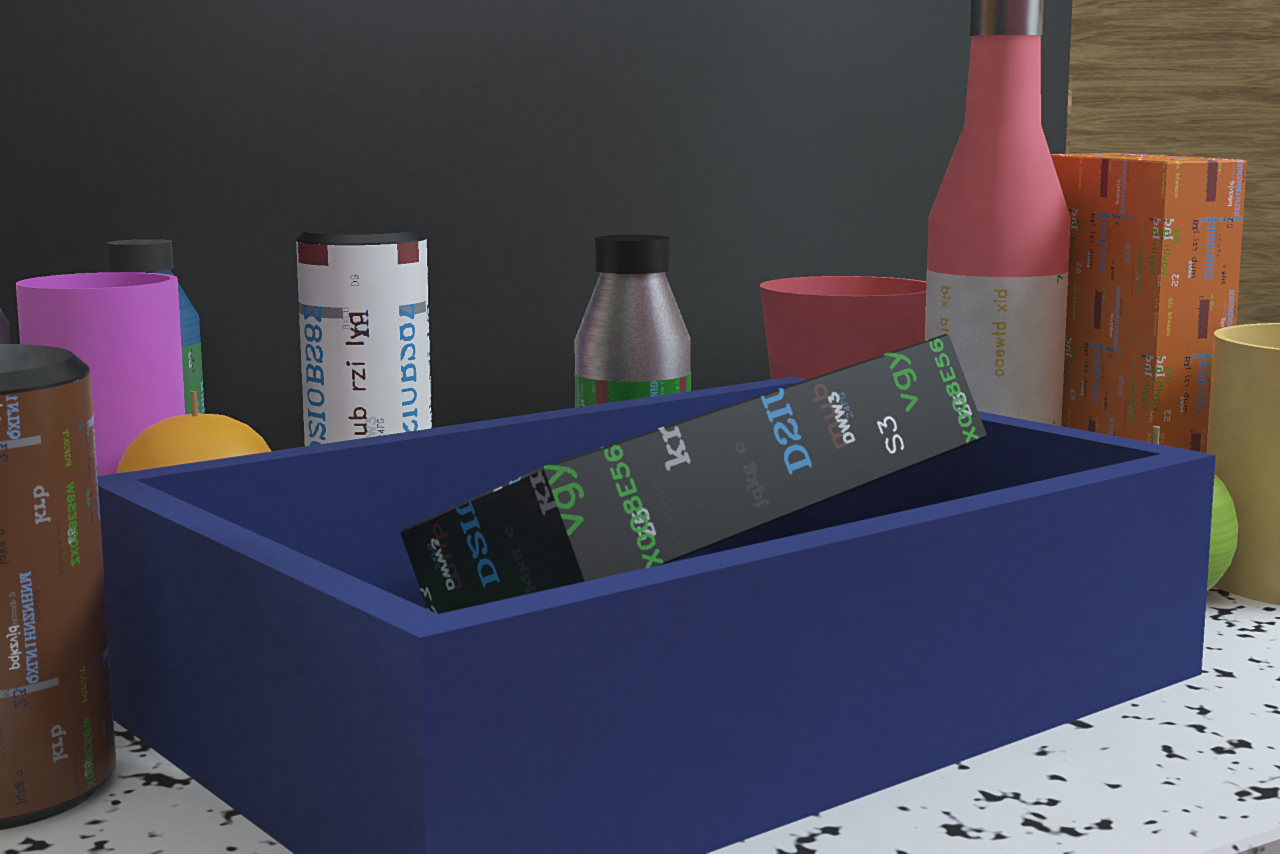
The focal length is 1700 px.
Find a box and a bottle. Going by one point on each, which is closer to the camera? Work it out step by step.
Box: at (696, 480), depth ≈ 49.7 cm
Bottle: at (1002, 227), depth ≈ 70.5 cm
Compare the depths: 49.7 < 70.5
Answer: box
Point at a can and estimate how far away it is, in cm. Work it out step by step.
Location: (363, 332)
Edge pixels: (300, 336), (428, 331)
Span in the image = √((428 − 300)² + (336 − 331)²) = 128 px
True span ≈ 6.4 cm
Depth = focal length × true span / span in the image = 1700 × 6.4 / 128 = 85.0 cm
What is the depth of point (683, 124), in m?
1.093
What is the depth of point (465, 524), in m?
0.508
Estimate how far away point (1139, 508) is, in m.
0.531
